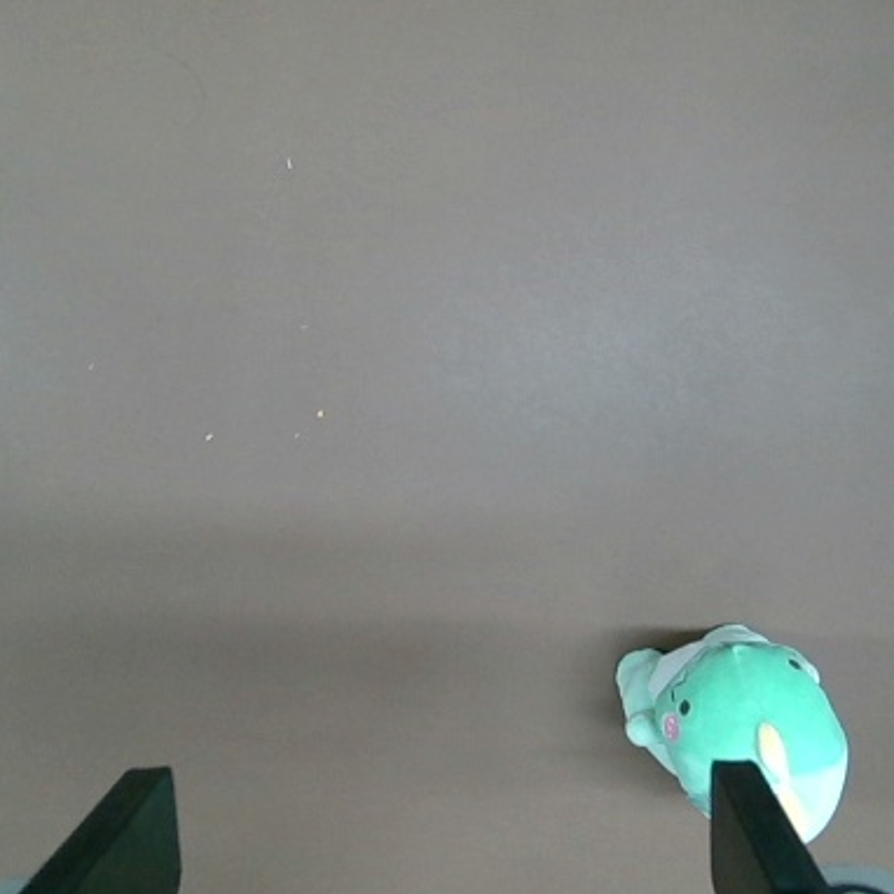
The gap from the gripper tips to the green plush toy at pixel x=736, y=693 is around 369 mm.
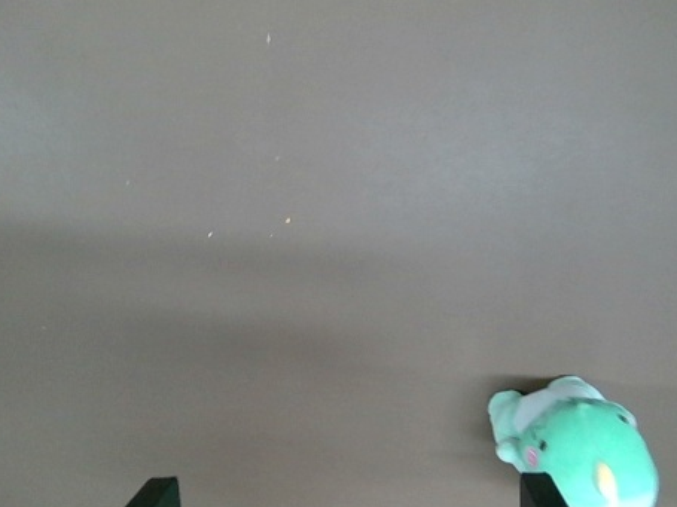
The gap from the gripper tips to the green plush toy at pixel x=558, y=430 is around 333 mm.
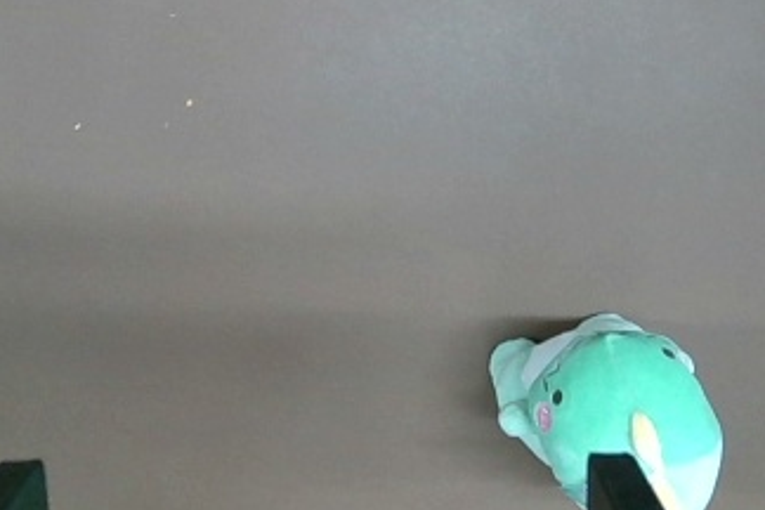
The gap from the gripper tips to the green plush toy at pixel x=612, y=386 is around 369 mm.
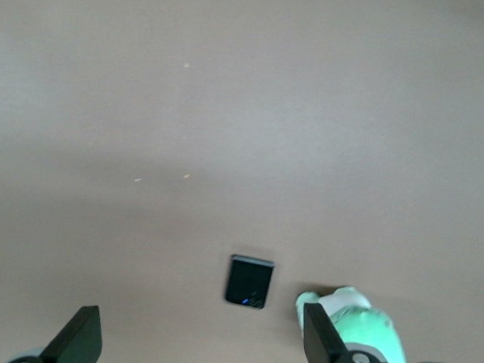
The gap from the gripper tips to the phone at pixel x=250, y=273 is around 434 mm.
